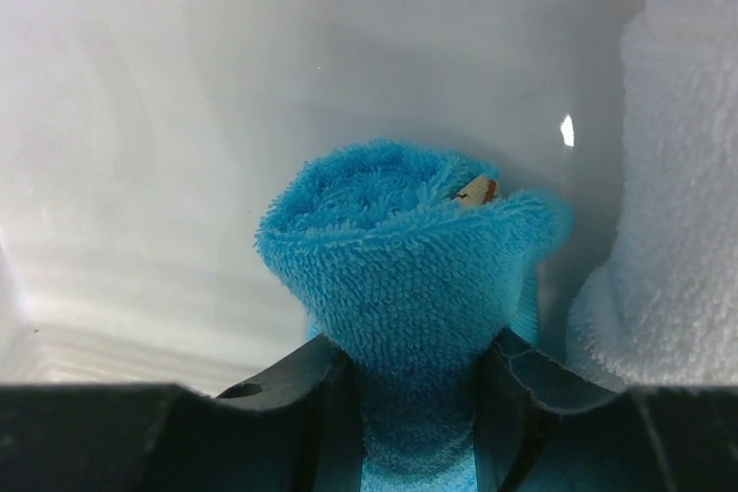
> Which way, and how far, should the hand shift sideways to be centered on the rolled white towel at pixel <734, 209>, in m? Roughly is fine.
0.05 to the right
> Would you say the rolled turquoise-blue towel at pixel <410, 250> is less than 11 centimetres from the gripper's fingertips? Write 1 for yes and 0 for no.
1
